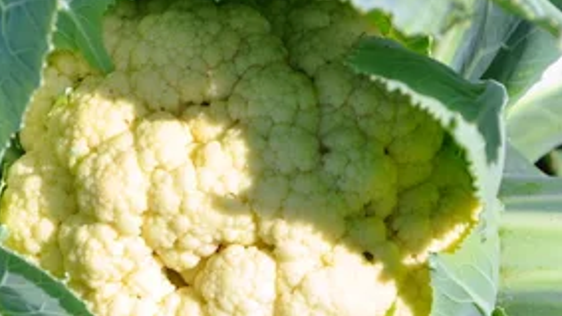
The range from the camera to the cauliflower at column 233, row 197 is 609 mm.
